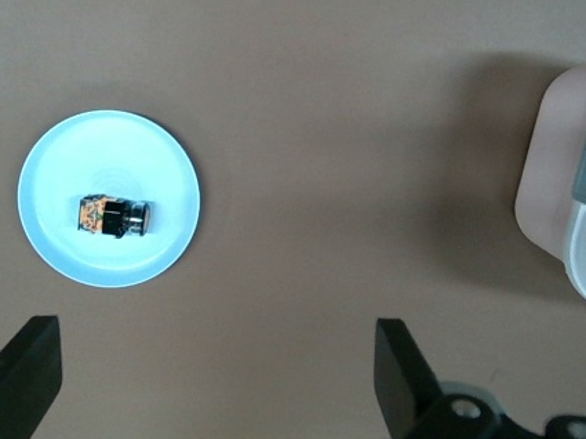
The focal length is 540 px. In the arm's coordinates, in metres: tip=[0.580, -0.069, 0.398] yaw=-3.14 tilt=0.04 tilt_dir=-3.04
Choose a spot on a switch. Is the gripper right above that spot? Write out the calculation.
Switch: at (115, 217)
Going straight down, the gripper lands at: (225, 172)
Gap right in the picture ≈ -0.112 m
Gap up in the picture ≈ -0.038 m
Picture right, in the arm's axes = (cos(yaw), sin(yaw)) = (cos(-3.14), sin(-3.14)) = (-1.000, -0.002)
Picture up, in the arm's axes = (-sin(yaw), cos(yaw)) = (0.002, -1.000)
Move = gap right * picture right + gap up * picture up = -0.112 * (-1.000, -0.002) + (-0.038) * (0.002, -1.000) = (0.112, 0.038) m
Target = tip + move = (0.580, -0.069) + (0.112, 0.038) = (0.692, -0.031) m
Length of the move = sqrt(0.112^2 + 0.038^2) = 0.118 m
Lined up (within 0.02 m)? 0.118 >= 0.02, so no
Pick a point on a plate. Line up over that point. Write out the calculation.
Plate: at (137, 155)
Going straight down, the gripper lands at: (225, 172)
Gap right in the picture ≈ -0.092 m
Gap up in the picture ≈ 0.021 m
Picture right, in the arm's axes = (cos(yaw), sin(yaw)) = (cos(-3.14), sin(-3.14)) = (-1.000, -0.002)
Picture up, in the arm's axes = (-sin(yaw), cos(yaw)) = (0.002, -1.000)
Move = gap right * picture right + gap up * picture up = -0.092 * (-1.000, -0.002) + 0.021 * (0.002, -1.000) = (0.092, -0.021) m
Target = tip + move = (0.580, -0.069) + (0.092, -0.021) = (0.672, -0.090) m
Length of the move = sqrt(0.092^2 + (-0.021)^2) = 0.094 m
Lined up to begin with (within 0.02 m)? 0.094 >= 0.02, so no
